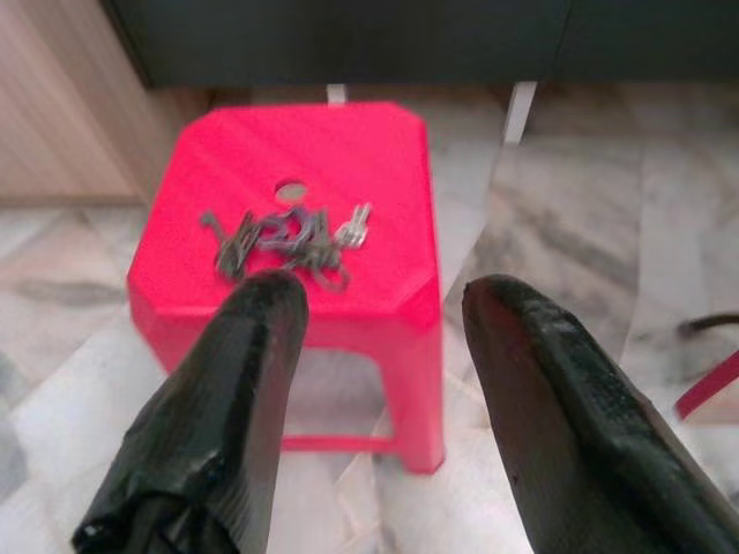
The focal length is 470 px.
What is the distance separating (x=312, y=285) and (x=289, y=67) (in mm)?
650

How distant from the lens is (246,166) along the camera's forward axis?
467 mm

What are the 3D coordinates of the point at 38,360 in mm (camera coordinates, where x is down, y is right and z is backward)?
(164, -605, -859)

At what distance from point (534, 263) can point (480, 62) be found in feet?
1.279

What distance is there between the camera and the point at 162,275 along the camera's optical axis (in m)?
0.399

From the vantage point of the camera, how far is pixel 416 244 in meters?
0.402

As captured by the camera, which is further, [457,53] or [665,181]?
[665,181]

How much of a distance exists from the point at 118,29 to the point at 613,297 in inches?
40.14

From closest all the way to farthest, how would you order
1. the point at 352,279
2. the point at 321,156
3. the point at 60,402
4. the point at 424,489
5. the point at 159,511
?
the point at 159,511
the point at 352,279
the point at 321,156
the point at 424,489
the point at 60,402

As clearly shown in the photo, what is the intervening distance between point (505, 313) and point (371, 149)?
41.3cm

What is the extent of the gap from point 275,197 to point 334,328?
0.463 ft

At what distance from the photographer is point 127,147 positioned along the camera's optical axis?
87.8cm

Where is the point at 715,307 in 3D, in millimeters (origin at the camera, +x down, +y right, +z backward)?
(65, 629, -843)

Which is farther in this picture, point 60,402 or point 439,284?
point 60,402

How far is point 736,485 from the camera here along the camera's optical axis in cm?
68.2

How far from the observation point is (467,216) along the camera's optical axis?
3.256ft

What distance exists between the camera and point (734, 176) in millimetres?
1003

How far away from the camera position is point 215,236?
1.372ft

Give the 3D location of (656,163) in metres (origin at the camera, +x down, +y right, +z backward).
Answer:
(-0.242, 0.643, -1.038)

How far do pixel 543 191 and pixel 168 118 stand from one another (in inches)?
32.53

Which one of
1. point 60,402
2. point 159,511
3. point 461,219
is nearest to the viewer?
point 159,511

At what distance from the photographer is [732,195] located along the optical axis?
97.4 centimetres

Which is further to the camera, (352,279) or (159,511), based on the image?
(352,279)
